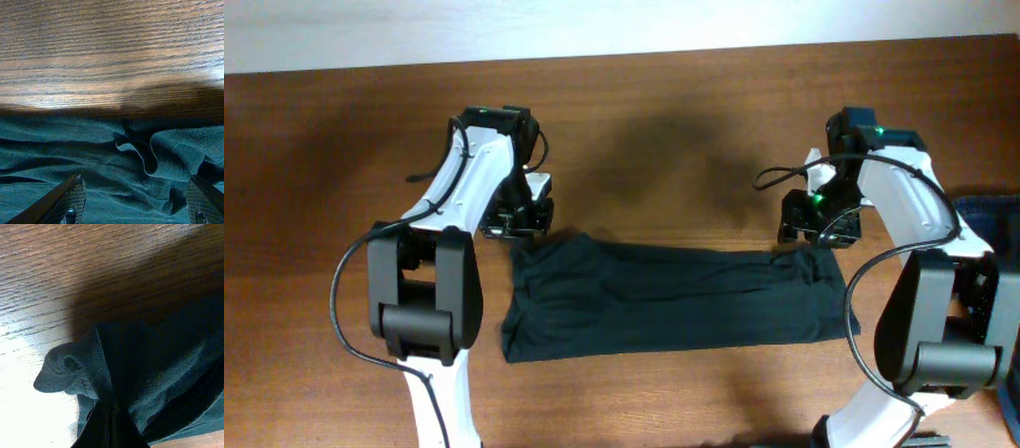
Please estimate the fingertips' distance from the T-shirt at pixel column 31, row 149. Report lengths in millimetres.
119 mm

